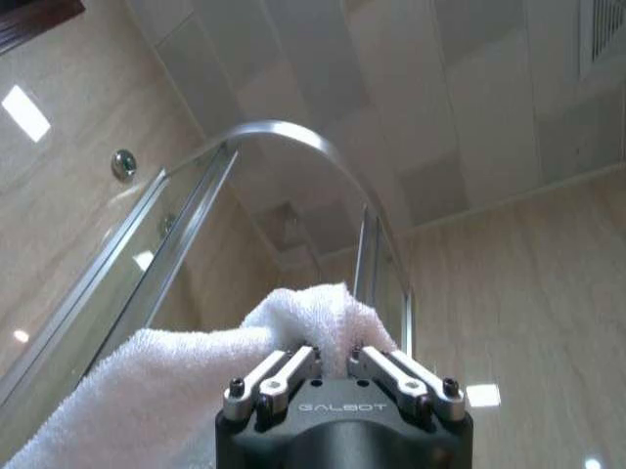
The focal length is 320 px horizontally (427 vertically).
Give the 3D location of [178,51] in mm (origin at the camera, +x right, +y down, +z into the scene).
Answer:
(-679, -705, 1583)

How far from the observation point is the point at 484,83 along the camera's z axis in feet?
4.520

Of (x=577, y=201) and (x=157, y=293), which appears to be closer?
(x=157, y=293)

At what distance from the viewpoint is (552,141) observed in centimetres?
143.7

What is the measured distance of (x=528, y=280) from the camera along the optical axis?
131.8 cm

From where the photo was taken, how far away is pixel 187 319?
1.437 m

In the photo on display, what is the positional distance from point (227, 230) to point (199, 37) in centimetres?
74.4

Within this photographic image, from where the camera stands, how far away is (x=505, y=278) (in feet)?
4.510

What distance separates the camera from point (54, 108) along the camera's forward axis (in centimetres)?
114.5

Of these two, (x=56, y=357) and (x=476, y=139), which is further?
(x=476, y=139)

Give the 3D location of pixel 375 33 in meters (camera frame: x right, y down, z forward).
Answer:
(0.257, -0.667, 1.370)

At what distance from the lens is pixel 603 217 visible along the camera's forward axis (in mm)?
1313

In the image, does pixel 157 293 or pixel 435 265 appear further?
pixel 435 265

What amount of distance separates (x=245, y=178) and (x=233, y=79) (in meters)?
0.422

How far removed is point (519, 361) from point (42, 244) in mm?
1654

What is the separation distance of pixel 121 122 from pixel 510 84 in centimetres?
167.5

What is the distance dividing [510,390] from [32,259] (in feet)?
5.268

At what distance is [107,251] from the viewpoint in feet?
3.833

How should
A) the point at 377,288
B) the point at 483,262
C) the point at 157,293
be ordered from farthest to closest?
1. the point at 483,262
2. the point at 377,288
3. the point at 157,293

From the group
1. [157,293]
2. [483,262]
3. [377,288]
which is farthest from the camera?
[483,262]

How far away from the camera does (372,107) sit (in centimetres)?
152.8

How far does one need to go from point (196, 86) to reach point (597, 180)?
1.942m

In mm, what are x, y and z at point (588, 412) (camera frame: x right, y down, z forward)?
(835, 396, 973)
